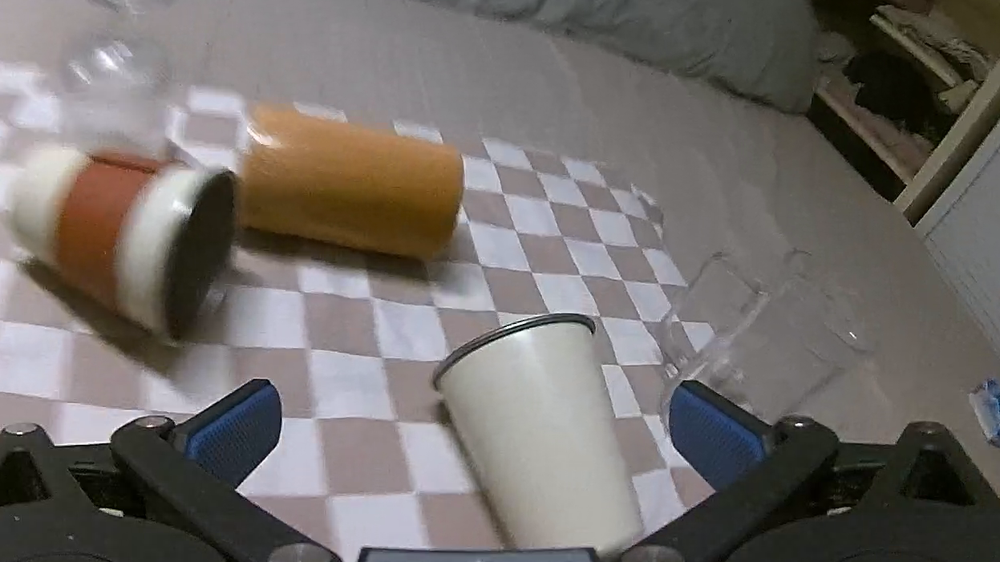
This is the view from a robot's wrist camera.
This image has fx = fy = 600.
[request] If the arm slides the cream metal cup at (543, 431) to the right in the image, does that move it toward or away from the orange cylinder cup at (350, 183)?
[reply] Away from.
[request] After img = np.fliplr(img), which side of the orange cylinder cup at (350, 183) is the cream metal cup at (543, 431) on, right or left?
[reply] Left.
